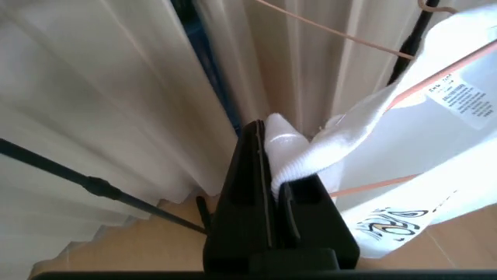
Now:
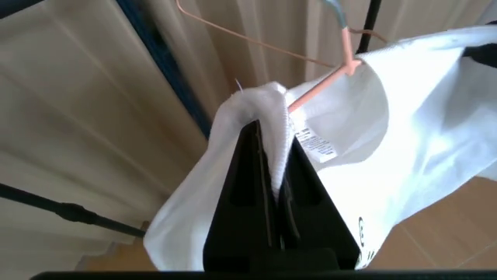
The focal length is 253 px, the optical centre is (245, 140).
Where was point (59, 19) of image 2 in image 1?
out of view
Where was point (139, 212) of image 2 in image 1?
[158, 191]
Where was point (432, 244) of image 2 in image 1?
[458, 251]
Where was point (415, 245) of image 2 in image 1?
[437, 249]
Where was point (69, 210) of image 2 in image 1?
[95, 184]
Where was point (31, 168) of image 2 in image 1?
[59, 138]
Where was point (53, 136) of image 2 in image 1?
[82, 108]
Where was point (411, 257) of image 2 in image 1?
[433, 261]
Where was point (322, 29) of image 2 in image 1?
[368, 11]
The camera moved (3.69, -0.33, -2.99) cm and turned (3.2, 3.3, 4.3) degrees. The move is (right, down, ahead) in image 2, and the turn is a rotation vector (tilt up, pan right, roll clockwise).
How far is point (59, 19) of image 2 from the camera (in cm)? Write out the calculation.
In image 1: out of view, so can't triangulate
Depth ≈ 41.9 cm
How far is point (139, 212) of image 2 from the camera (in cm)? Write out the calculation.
In image 1: (158, 191)
Lens distortion: small
Corrected for the turn = (158, 191) rotated by (-3.2, -3.3, -4.3) degrees = (145, 214)
Shift in x = 145 - 139 = 6 px, too small to triangulate
Depth ≈ 103.8 cm
